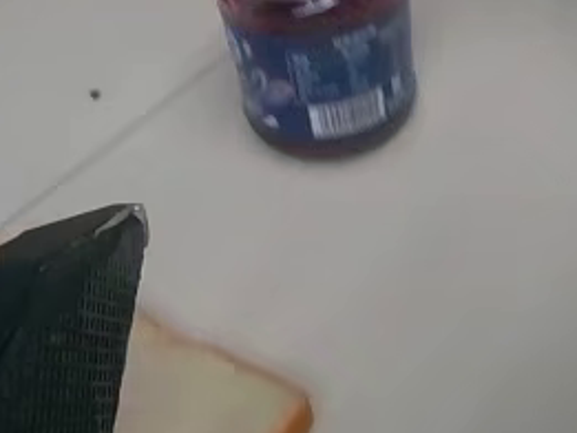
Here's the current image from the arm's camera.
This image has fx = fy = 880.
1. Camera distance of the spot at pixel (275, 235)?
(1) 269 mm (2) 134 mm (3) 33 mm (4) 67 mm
1
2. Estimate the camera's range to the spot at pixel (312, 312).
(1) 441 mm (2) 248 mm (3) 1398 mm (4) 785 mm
2
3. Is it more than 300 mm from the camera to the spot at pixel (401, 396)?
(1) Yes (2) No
2
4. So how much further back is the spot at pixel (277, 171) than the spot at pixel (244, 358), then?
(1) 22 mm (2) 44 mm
2
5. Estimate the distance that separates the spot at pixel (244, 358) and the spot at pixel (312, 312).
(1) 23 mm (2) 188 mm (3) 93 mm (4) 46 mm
1
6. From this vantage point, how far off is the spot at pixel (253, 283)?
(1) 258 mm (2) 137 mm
1
